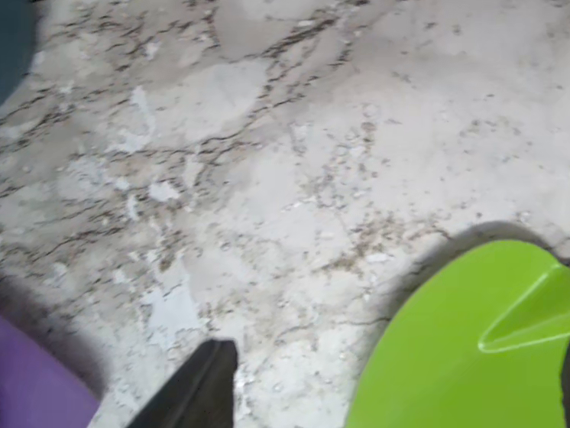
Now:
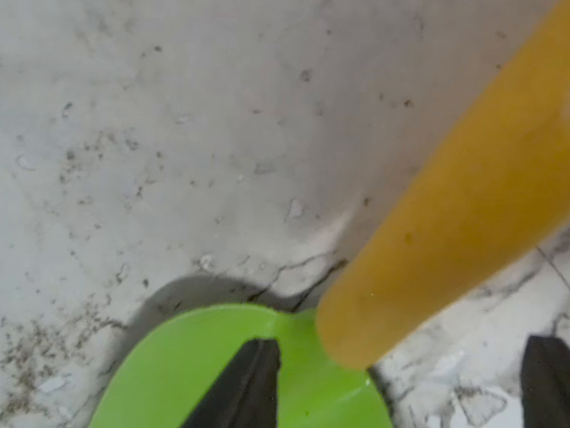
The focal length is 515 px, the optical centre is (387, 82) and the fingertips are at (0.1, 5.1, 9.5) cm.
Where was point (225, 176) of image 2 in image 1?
[562, 171]
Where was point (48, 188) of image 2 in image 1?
[450, 135]
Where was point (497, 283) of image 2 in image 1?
out of view
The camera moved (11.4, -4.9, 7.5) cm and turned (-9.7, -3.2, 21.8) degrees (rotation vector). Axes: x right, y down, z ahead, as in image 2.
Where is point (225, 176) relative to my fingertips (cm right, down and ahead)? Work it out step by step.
Match in image 1: (562, 171)
Lens distortion: small
Corrected for the turn = (562, 171) rotated by (9.7, 3.2, -21.8) degrees = (598, 8)
Disparity in x = 598 - 225 = 373 px
Pixels from centre = 598 - 387 = 211 px
Depth = (focal length × move right - pixels from centre × move ahead) / disparity = (515 × 11.4 - 211 × 7.5) / 373 = (5871 - 1582.5) / 373 = 4288.5 / 373 = 11.5 cm
Right of the camera = (x - centre x) × depth / focal length = (225 - 387) × 11.5 / 515 = -3.6 cm
Down from the camera = (y - centre y) × depth / focal length = (176 - 82) × 11.5 / 515 = 2.1 cm
Offset = (right, down, depth) - fingertips = (-3.6, 2.1, 11.5) - (0.1, 5.1, 9.5) = (-3.7, -3.0, 2.0) cm
Is that point where the fingertips would close? no
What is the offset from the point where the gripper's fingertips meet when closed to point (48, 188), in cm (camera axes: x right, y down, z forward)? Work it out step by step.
Match in image 1: (450, 135)
Lens distortion: small
Corrected for the turn = (450, 135) rotated by (9.7, 3.2, -21.8) degrees = (478, 17)
Disparity in x = 478 - 48 = 430 px
Pixels from centre = 478 - 387 = 91 px
Depth = (focal length × move right - pixels from centre × move ahead) / disparity = (515 × 11.4 - 91 × 7.5) / 430 = (5871 - 682.5) / 430 = 5188.5 / 430 = 12.1 cm
Right of the camera ≈ -8.0 cm
Down from the camera ≈ 2.3 cm
Offset = (right, down, depth) - fingertips = (-8.0, 2.3, 12.1) - (0.1, 5.1, 9.5) = (-8.1, -2.8, 2.6) cm
Is that point where the fingertips would close? no
